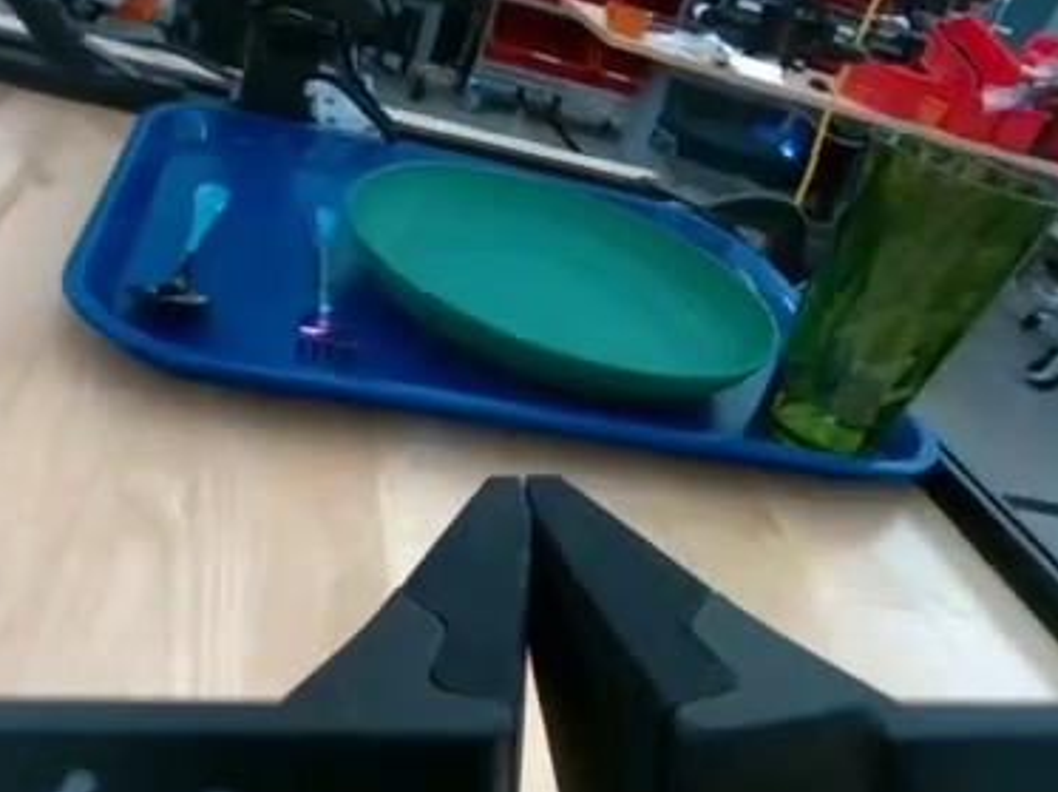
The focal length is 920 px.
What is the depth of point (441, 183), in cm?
57.6
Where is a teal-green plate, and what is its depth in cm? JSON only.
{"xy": [529, 268], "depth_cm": 55.8}
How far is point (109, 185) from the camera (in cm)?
47.2
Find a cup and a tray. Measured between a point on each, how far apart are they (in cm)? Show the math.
Cup: at (945, 220), depth: about 39.2 cm
Tray: at (290, 166), depth: about 62.0 cm
Difference in the image plane: about 32.2 cm
Depth difference = 62.0 - 39.2 = 22.8 cm
Total distance = sqrt(difference in the image plane^2 + depth difference^2) = sqrt(32.2^2 + 22.8^2) = 39.5 cm
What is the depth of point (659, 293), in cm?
55.8
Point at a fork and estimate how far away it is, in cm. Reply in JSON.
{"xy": [321, 344], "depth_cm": 42.6}
